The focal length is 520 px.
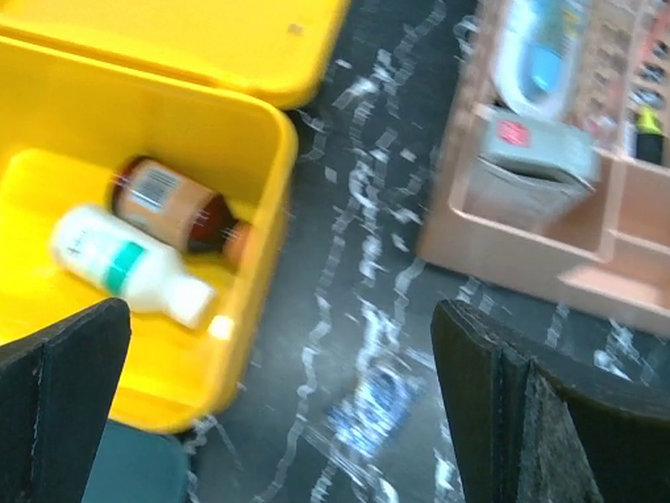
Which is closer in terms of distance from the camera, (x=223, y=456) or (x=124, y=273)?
(x=124, y=273)

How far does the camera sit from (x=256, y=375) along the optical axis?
0.331 meters

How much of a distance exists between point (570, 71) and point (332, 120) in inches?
7.18

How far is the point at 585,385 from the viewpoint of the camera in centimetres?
8.4

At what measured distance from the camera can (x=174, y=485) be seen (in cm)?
30.6

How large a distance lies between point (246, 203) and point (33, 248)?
5.84 inches

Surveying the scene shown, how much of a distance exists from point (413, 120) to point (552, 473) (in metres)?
0.338

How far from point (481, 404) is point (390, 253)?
0.251 metres

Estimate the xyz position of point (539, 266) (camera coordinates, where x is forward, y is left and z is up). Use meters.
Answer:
(0.312, -0.120, -0.009)

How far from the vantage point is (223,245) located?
0.320 m

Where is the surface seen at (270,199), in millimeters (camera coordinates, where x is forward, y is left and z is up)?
(235, 30, 24)

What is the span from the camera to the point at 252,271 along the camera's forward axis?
0.744ft

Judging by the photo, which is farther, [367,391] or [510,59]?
[510,59]

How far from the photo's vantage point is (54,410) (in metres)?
0.099

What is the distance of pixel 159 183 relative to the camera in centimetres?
31.4

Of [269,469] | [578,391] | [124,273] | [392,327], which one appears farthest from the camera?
[392,327]

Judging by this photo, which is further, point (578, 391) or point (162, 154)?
point (162, 154)

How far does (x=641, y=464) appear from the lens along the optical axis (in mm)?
63

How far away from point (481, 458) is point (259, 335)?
0.240m

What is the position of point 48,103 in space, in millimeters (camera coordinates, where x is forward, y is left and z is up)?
(296, 170, 88)

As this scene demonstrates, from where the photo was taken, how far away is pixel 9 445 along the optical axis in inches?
3.28

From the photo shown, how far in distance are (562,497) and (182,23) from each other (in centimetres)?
31.7

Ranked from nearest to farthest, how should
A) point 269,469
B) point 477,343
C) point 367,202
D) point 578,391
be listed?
point 578,391 < point 477,343 < point 269,469 < point 367,202
